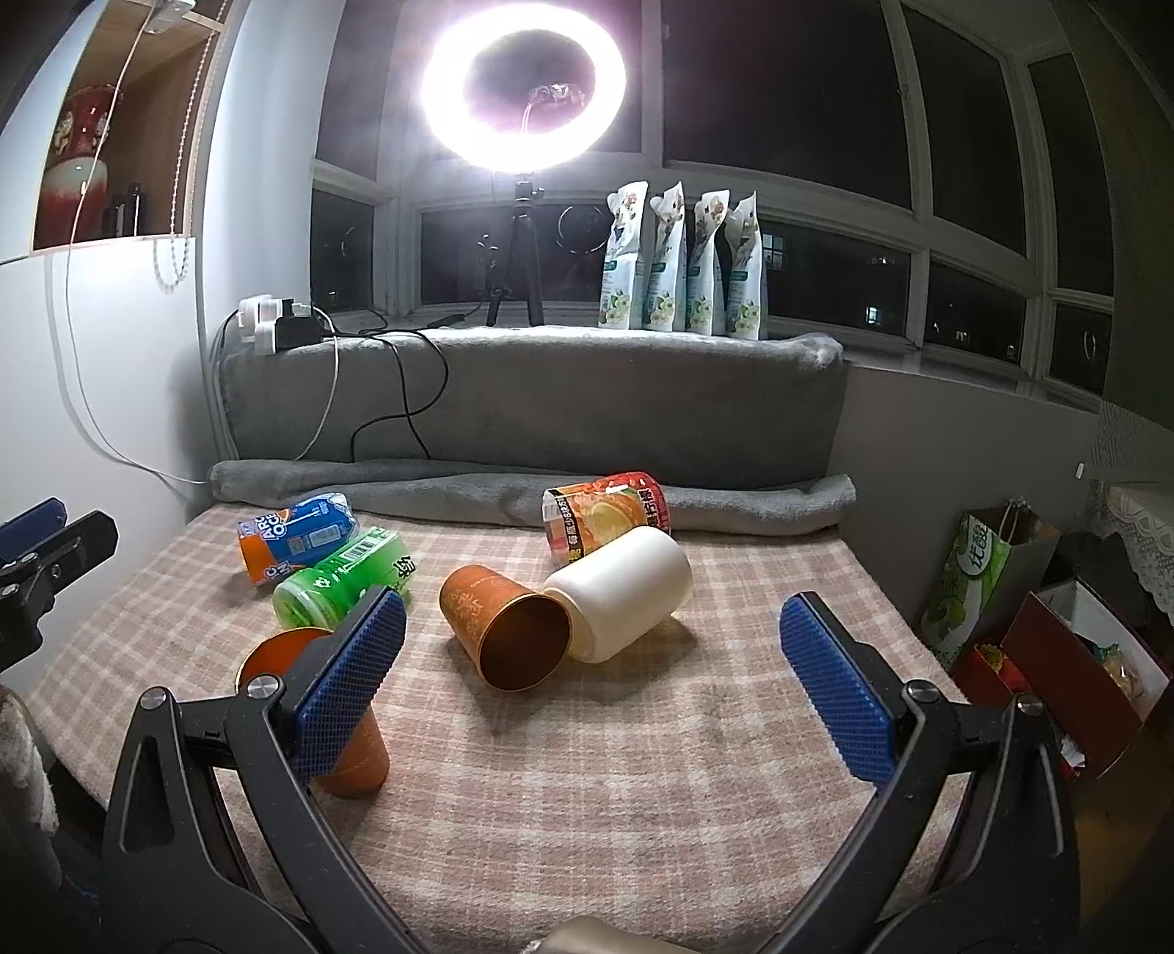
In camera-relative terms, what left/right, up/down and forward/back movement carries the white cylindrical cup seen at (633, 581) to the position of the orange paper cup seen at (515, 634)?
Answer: 8.3cm to the left, 4.3cm down and 0.9cm forward
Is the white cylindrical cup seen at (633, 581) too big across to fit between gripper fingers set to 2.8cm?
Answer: Yes
